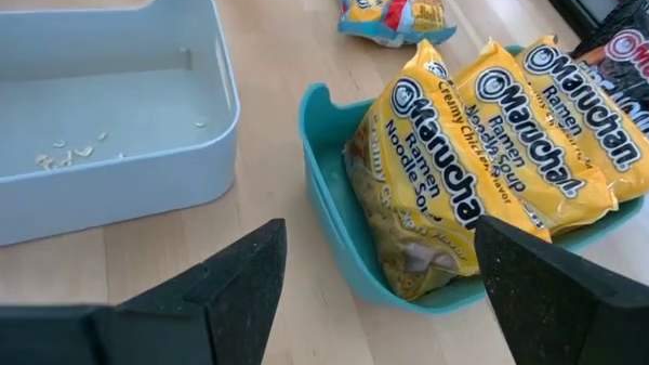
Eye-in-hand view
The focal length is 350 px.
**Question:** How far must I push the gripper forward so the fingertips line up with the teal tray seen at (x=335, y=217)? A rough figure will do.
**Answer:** roughly 6 cm

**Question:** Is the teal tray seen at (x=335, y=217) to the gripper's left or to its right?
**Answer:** left

